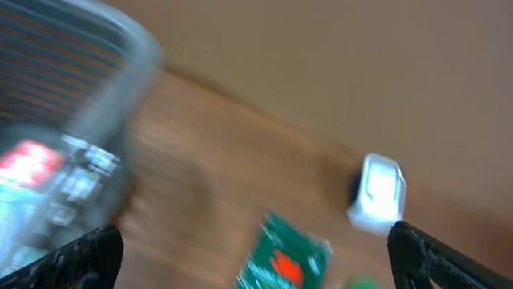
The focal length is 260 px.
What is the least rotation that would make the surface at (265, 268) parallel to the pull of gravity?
84°

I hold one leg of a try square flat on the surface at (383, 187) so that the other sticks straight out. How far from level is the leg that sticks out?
72°

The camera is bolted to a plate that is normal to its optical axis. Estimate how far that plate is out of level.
38°

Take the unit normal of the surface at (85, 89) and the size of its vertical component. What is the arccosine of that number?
86°

